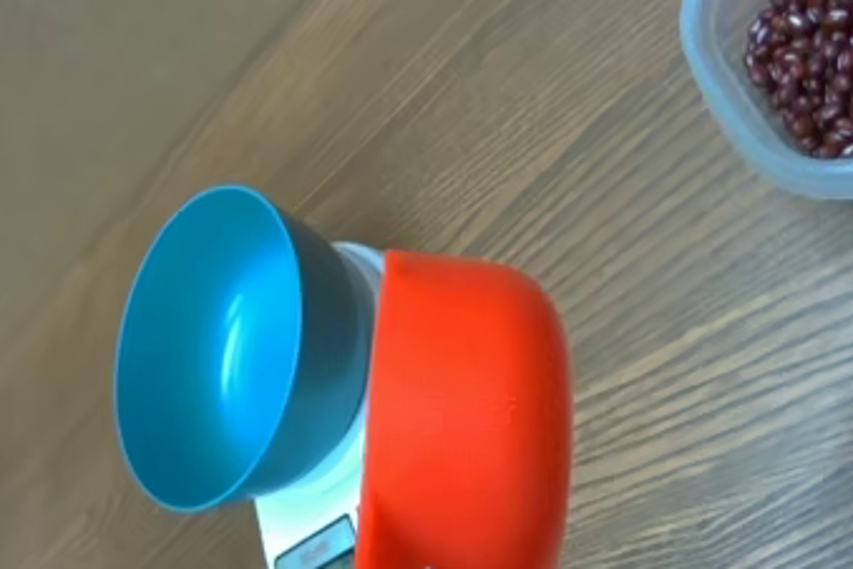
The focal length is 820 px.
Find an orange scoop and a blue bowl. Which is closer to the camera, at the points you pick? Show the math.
Orange scoop: pixel (466, 456), depth ≈ 10.5 cm
Blue bowl: pixel (247, 315), depth ≈ 48.5 cm
Compare the depths: 10.5 < 48.5
Closer: orange scoop
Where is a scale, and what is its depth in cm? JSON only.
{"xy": [305, 509], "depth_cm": 45.4}
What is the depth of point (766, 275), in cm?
32.3
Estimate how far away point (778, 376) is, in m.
0.313
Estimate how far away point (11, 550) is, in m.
0.766
